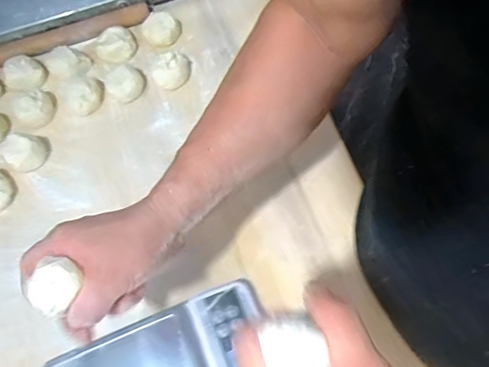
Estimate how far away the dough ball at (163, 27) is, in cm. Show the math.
Edges: (140, 29), (181, 29)
Physical span ≈ 6.0 cm
Apparent span = 181 - 140 = 41 px
Focal length ≈ 450 px
Distance from the camera = focal length × physical span / apparent span = 450 × 6.0 / 41 = 65.9 cm
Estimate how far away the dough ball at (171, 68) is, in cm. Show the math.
Edges: (151, 71), (191, 71)
Physical span ≈ 5.4 cm
Apparent span = 191 - 151 = 40 px
Distance from the camera = focal length × physical span / apparent span = 450 × 5.4 / 40 = 60.8 cm
